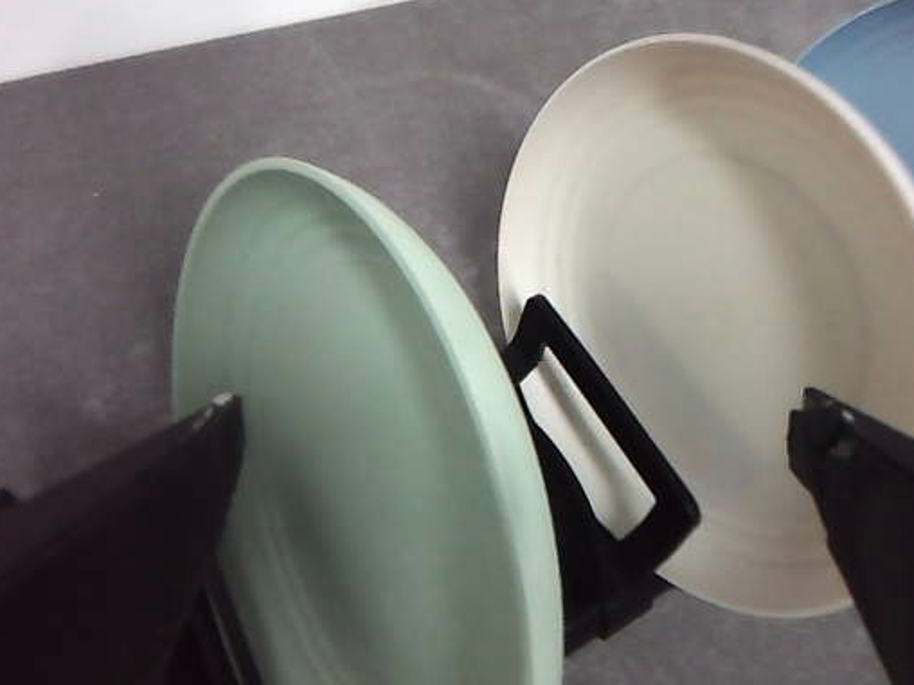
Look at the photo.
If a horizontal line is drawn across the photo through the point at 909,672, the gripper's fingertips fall above it.
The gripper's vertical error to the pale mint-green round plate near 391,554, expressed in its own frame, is 89 millimeters down.
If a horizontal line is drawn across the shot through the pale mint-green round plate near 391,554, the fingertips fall above it.
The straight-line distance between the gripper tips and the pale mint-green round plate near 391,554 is 121 millimeters.
